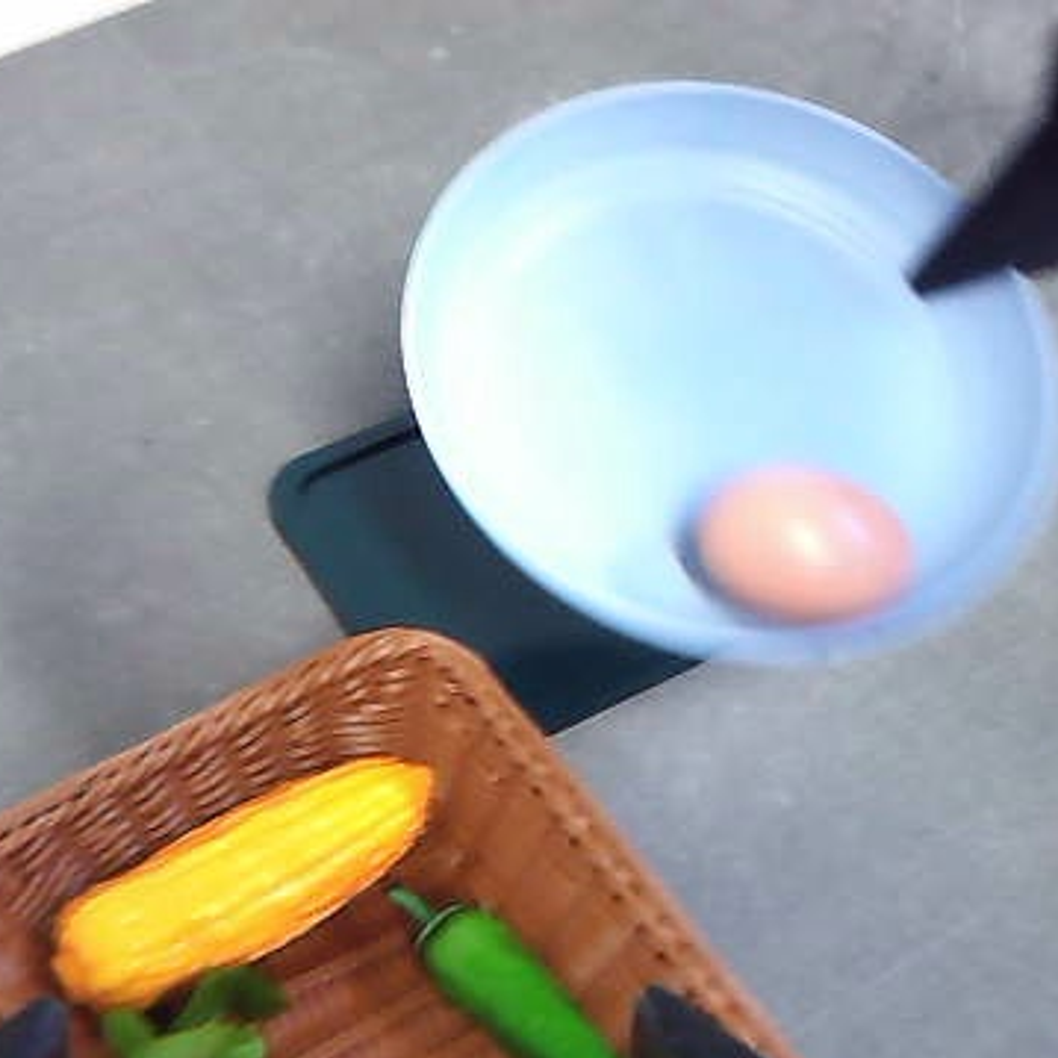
Prompt: Claim one says the light blue plate located at column 664, row 302 is the smaller object; claim two says the egg located at column 794, row 543 is the smaller object. Which is wrong, claim two or claim one?
Response: Claim one.

Prompt: If the robot shifts sideways to the camera's left, does it go away from or toward the yellow corn cob?
Response: Toward.

Prompt: In the picture, if the yellow corn cob slid a little to the left, would the sideways gap between the yellow corn cob and the egg located at column 794, row 543 widen?
Response: Yes.

Prompt: Reading the picture upward from its lower edge, which comes last, the yellow corn cob or the egg located at column 794, row 543?
Response: The egg.

